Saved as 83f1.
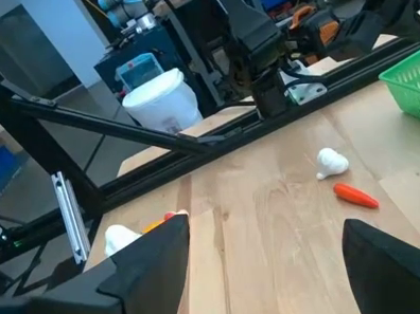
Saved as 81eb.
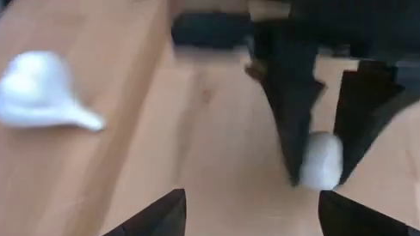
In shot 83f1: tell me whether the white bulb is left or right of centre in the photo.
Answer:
right
